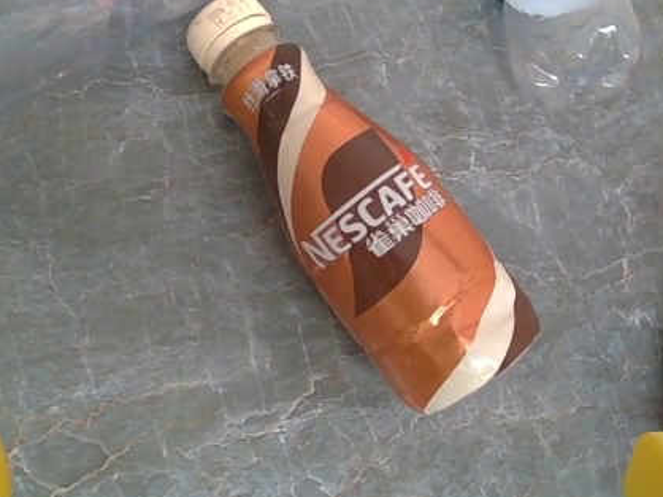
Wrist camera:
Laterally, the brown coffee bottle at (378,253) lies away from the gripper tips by 0.020 m right.
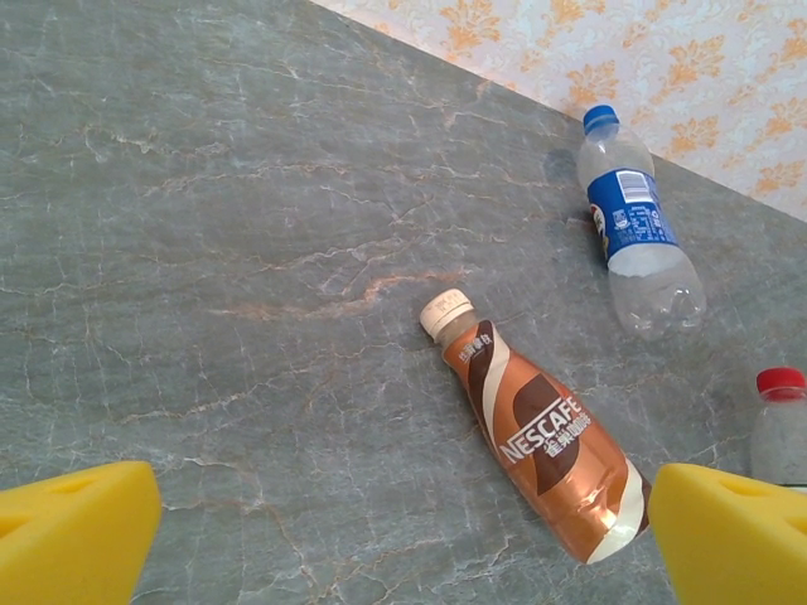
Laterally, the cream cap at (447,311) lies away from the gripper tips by 0.025 m right.
